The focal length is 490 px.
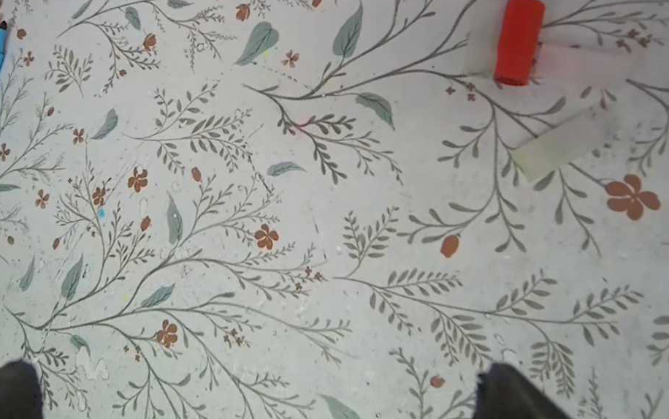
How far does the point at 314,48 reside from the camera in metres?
0.29

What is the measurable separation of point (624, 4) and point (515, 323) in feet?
0.49

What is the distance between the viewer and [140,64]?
0.33m

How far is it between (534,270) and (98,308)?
0.27 m

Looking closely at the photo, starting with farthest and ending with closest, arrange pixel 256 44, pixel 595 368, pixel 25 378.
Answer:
pixel 256 44, pixel 595 368, pixel 25 378

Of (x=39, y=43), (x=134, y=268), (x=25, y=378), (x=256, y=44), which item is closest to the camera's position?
(x=25, y=378)

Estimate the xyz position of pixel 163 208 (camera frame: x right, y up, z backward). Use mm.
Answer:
(-114, 1, -318)

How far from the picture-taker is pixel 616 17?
0.24 meters

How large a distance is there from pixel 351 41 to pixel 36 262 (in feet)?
0.91

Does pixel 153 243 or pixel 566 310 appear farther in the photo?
pixel 153 243

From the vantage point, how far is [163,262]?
31.6 cm

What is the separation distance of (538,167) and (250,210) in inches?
6.13

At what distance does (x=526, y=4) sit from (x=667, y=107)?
73 millimetres

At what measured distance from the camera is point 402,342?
0.890 feet

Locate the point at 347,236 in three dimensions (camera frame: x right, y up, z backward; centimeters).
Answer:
(0.5, -1.2, -28.1)

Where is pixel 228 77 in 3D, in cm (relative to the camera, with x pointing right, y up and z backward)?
(-7.0, 8.1, -30.6)

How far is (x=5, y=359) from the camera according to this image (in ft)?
1.16

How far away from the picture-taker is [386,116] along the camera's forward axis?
10.82 inches

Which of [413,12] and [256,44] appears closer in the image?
[413,12]

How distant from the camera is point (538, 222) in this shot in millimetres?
253

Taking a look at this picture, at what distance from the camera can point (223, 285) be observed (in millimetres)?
303

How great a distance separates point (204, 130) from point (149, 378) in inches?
5.89

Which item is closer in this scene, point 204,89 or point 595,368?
point 595,368
